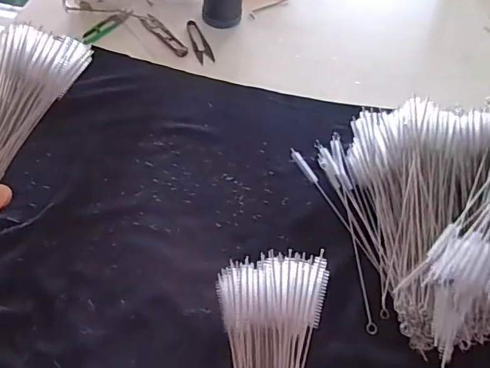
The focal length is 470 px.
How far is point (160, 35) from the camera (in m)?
0.785
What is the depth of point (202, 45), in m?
0.777
